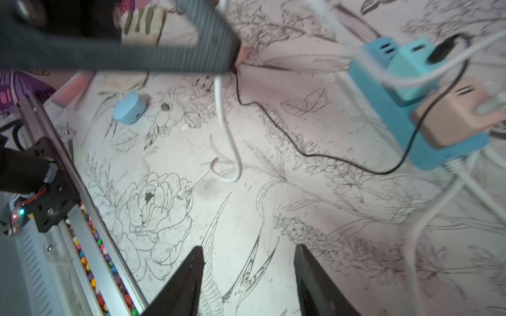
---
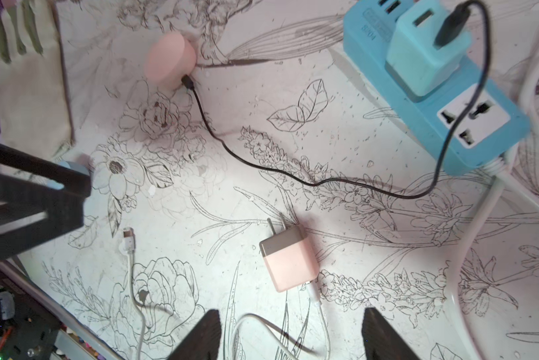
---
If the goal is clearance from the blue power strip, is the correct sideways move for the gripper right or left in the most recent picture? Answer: Left
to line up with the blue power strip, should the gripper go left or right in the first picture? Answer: Right
